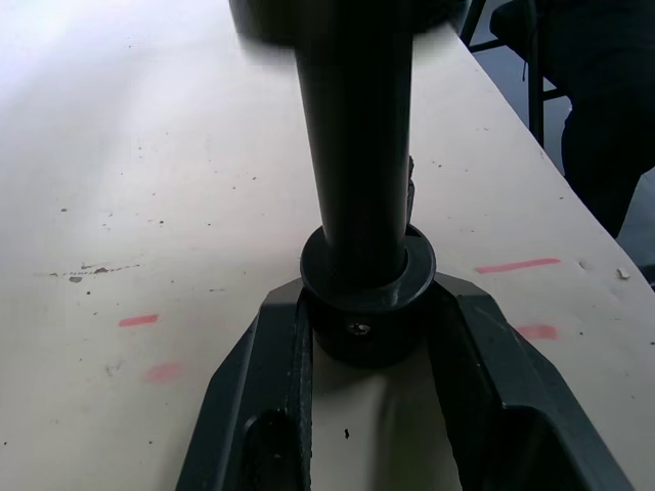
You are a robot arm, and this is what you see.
[request] Depth to the point at [347, 259], please. Use millimetres.
[reply] 75 mm.
[request] Is the separation between the point at [147, 298] and the camera under 80 mm? (yes/no)
[reply] No.
[request] distance camera the point at [388, 240]
Use millimetres.
[reply] 72 mm.
[request] Give the 3D distance separating the point at [126, 354] and the point at [138, 360]. Use millimetres.
[reply] 4 mm.
[request] I want to know how far the point at [126, 354] is from the camera. Use millimetres.
[reply] 102 mm.
[request] I'd like the distance from the camera to the point at [138, 360]. Use millimetres.
[reply] 100 mm.
[request] How far off is the point at [346, 314] from whoever took this picture? Use millimetres.
[reply] 76 mm.
[request] What distance is the point at [213, 391] from the camera at? Use millimetres.
[reply] 64 mm.
